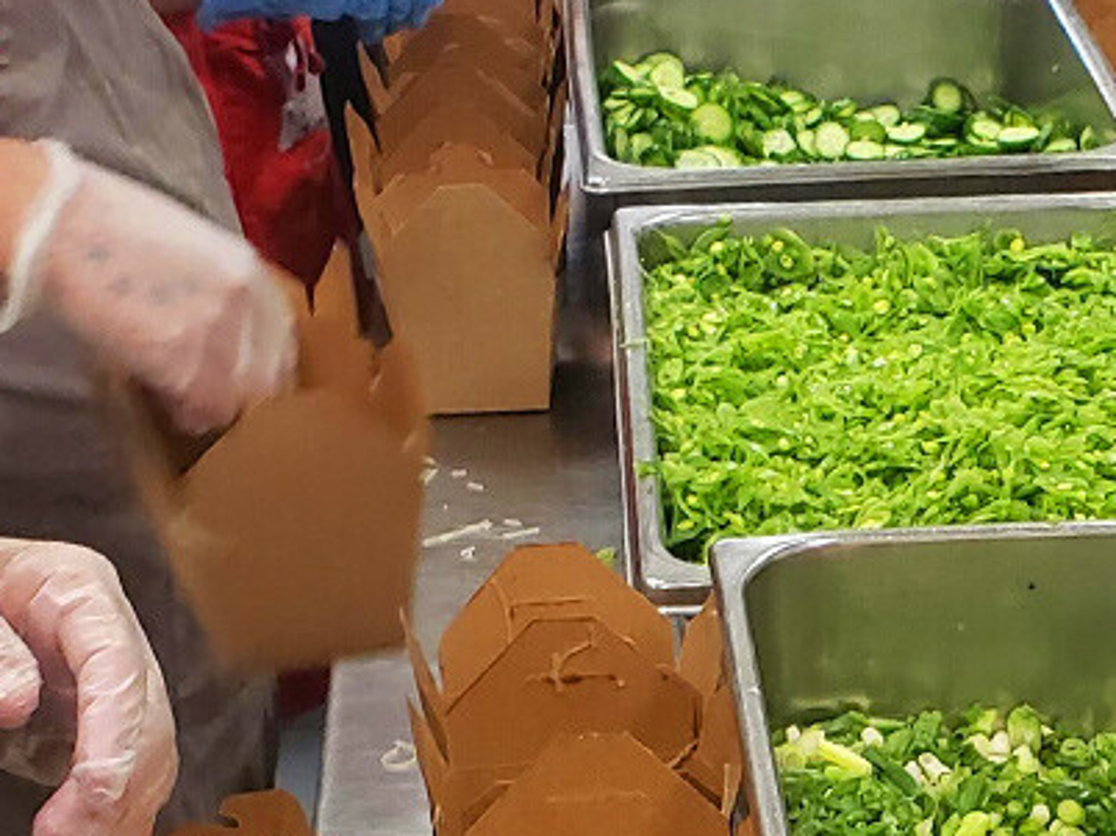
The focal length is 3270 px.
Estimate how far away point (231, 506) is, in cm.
127.2
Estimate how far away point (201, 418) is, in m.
1.306
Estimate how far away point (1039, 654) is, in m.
1.376
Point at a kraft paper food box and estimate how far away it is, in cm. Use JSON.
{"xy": [295, 501], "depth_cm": 126.6}
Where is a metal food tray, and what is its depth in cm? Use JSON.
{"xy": [953, 220], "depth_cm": 174.8}
